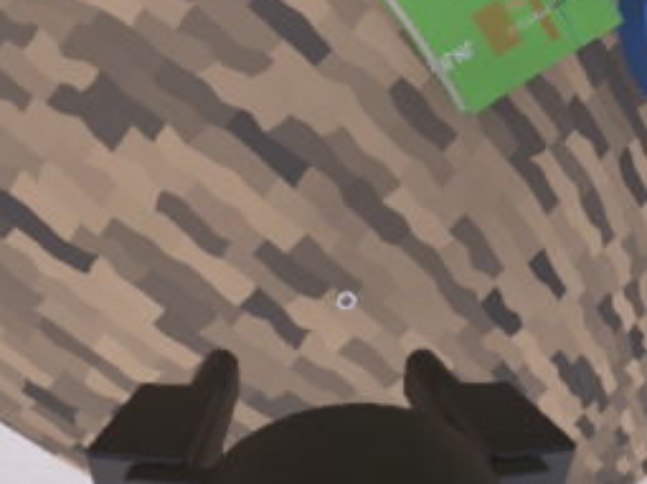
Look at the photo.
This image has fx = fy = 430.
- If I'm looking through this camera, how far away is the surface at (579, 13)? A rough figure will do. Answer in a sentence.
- I'd estimate 18 centimeters.
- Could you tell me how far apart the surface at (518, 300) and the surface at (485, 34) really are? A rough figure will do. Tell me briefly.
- Looks like 16 centimeters.
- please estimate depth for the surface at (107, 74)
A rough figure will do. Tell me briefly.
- 18 centimeters or so.
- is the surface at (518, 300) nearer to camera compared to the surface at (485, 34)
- No.
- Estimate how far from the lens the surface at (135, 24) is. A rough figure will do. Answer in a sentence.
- Its depth is about 17 centimeters.
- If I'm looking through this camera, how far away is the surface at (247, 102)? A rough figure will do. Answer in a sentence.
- Its depth is about 19 centimeters.
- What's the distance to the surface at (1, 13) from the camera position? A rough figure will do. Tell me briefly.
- 16 centimeters.
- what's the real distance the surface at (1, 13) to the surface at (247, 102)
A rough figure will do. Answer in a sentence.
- That's roughly 14 centimeters.
